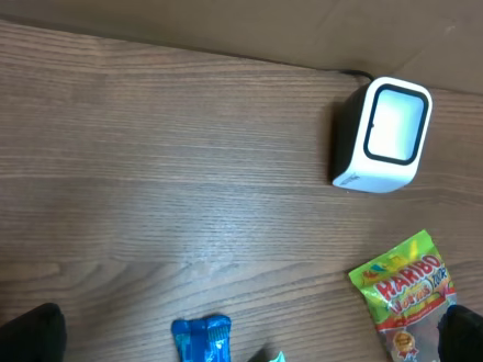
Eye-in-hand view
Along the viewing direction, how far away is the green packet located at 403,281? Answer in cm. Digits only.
46
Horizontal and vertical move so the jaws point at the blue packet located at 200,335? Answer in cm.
5 left / 22 down
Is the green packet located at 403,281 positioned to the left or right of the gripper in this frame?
right
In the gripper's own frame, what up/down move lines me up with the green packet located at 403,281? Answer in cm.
23 down
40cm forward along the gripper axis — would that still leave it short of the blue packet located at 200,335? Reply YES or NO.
NO.
